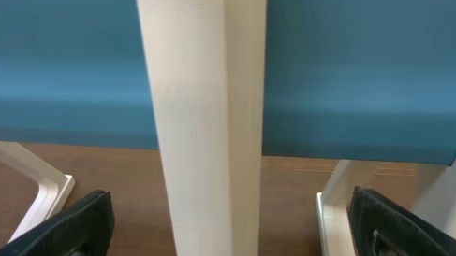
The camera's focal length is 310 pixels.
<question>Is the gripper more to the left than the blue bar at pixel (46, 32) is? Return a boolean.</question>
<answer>False</answer>
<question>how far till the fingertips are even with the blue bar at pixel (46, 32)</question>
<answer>2.2 centimeters.</answer>
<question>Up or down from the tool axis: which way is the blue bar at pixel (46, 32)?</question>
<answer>Up.</answer>
